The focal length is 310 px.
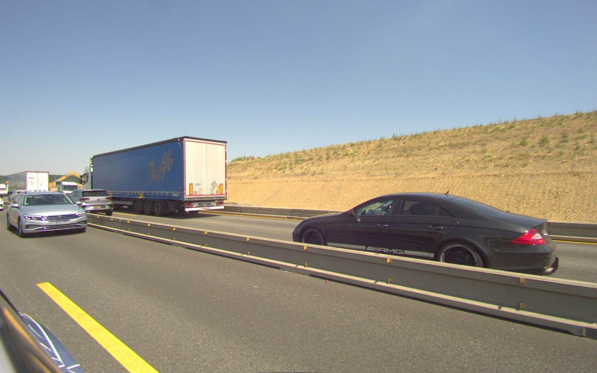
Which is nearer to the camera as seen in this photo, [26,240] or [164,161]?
[26,240]

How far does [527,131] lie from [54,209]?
51711 millimetres

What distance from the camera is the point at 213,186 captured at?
1555 centimetres

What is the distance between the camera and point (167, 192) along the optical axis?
15.9 m

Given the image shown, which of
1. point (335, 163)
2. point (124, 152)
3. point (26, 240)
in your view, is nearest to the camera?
point (26, 240)

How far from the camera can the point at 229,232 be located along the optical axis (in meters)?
10.7

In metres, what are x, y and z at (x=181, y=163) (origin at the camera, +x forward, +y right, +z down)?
(15.25, -5.53, -1.05)

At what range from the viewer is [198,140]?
1502 cm

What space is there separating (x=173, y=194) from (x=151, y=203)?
256 centimetres

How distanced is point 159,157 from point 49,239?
7.81 m

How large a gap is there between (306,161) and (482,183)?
3592 centimetres

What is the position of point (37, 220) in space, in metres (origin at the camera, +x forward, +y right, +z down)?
(10.77, -8.91, 1.19)

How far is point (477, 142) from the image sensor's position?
4478 cm

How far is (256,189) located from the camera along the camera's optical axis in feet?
181

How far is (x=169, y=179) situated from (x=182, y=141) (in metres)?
2.23

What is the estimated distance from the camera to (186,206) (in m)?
15.6

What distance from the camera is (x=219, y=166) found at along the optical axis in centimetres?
1592

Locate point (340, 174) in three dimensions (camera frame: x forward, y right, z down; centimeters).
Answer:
(4785, 710, -160)

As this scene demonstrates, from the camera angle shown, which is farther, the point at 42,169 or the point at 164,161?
the point at 42,169

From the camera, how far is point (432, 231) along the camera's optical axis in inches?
196

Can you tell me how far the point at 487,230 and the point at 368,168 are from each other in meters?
47.2

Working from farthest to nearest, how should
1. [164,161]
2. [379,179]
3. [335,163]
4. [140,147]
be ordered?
[335,163] → [379,179] → [140,147] → [164,161]

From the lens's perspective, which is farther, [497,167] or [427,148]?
[427,148]
